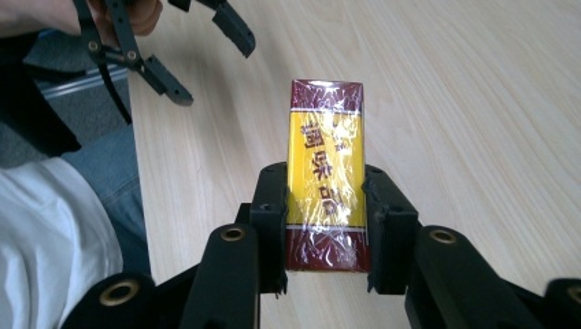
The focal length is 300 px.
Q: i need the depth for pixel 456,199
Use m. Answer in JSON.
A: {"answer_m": 0.254}
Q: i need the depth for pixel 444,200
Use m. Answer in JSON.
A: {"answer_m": 0.254}
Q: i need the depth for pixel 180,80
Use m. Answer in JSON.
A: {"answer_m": 0.331}
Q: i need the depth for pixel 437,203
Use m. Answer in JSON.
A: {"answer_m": 0.254}
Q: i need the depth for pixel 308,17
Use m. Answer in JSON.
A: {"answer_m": 0.355}
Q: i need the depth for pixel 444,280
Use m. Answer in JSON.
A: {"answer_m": 0.056}
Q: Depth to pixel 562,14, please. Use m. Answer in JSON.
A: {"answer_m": 0.326}
